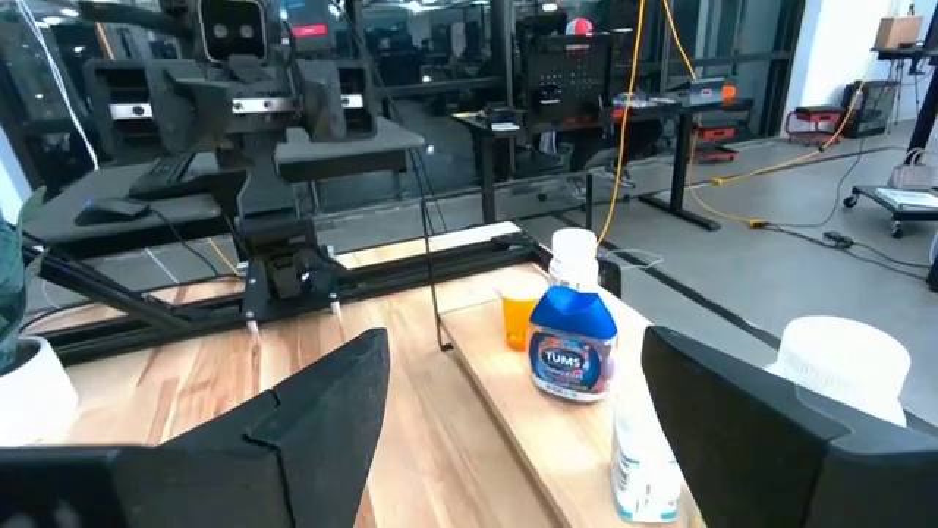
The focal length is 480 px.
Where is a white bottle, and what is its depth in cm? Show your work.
Location: (575, 264)
Endpoints: (553, 257), (597, 261)
Apparent span = sqrt((597 - 553)^2 + (261 - 257)^2) = 44 px
Real span ≈ 4.4 cm
Distance = focal length * real span / apparent span = 480 * 4.4 / 44 = 48.0 cm
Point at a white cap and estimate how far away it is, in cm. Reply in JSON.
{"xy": [844, 360], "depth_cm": 22.8}
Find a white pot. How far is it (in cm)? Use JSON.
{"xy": [37, 389], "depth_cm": 45.5}
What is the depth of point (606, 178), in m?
3.635
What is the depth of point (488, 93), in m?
3.597
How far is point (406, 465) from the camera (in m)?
0.402
